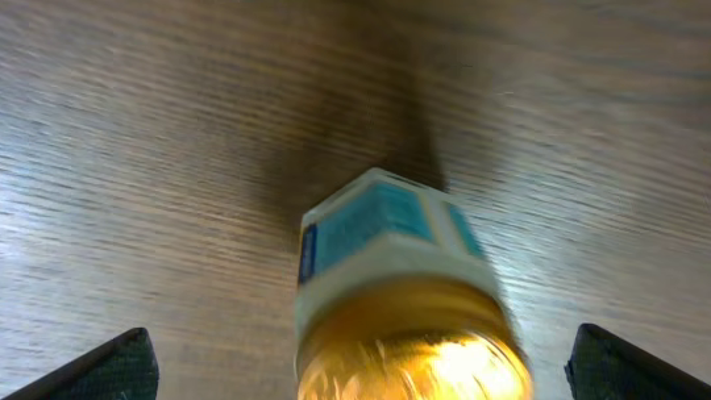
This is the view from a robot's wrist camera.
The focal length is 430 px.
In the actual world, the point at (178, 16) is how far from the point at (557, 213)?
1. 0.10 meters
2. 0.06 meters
1. 0.10 meters

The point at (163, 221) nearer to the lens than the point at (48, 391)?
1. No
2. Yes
1. No

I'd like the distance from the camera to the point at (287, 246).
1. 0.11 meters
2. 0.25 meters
1. 0.11 meters

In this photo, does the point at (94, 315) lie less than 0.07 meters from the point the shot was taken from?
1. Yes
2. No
2. No

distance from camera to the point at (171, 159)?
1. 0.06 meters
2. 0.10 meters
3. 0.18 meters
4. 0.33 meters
2. 0.10 meters

